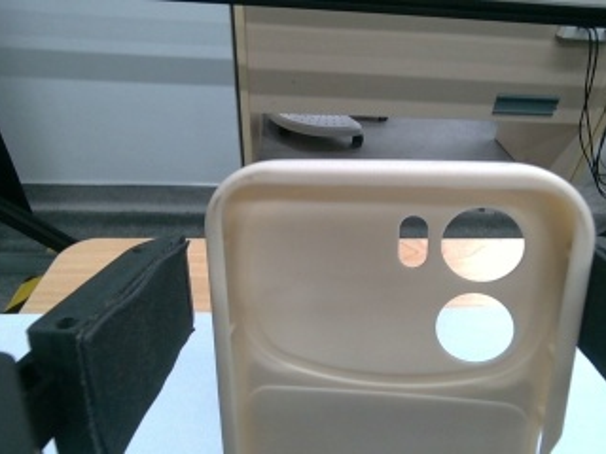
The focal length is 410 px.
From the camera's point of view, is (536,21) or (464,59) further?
(464,59)

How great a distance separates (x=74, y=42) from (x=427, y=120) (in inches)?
62.18

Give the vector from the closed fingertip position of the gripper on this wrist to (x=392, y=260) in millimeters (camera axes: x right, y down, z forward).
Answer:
(1, -1, -31)

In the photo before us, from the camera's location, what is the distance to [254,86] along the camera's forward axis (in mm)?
1249

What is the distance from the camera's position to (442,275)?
0.08 meters

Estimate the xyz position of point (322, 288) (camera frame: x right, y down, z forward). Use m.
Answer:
(0.004, 0.013, 0.085)

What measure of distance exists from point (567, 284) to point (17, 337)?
0.28 m

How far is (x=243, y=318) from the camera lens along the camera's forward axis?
8.9 centimetres

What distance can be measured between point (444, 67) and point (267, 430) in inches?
51.55

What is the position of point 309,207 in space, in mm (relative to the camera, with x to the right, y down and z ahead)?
(1, -4, 79)

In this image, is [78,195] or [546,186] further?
[78,195]

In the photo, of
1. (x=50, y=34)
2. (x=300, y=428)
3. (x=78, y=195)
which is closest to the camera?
(x=300, y=428)

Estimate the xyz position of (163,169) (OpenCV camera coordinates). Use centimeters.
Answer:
(-45.2, -18.9, 137.3)

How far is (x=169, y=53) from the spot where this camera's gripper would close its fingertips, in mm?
1204

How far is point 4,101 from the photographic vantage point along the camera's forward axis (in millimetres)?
1221

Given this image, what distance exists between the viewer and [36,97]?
121.4 centimetres

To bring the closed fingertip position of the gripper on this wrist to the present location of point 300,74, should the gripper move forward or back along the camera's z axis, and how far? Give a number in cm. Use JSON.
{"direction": "forward", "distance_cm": 111.7}

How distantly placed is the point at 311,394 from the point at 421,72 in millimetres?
1291

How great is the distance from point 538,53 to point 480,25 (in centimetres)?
21.6

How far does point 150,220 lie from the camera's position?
1371 mm

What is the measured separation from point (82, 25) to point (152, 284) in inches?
50.38

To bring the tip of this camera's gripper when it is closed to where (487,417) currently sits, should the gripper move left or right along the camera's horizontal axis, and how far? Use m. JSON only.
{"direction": "right", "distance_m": 0.025}

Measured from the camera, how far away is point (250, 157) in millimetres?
1368

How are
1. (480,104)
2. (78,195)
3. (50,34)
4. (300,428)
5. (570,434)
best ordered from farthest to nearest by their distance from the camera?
1. (78,195)
2. (480,104)
3. (50,34)
4. (570,434)
5. (300,428)

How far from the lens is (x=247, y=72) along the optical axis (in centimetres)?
122.1

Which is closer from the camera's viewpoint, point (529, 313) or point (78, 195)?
point (529, 313)

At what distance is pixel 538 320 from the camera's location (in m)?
0.09
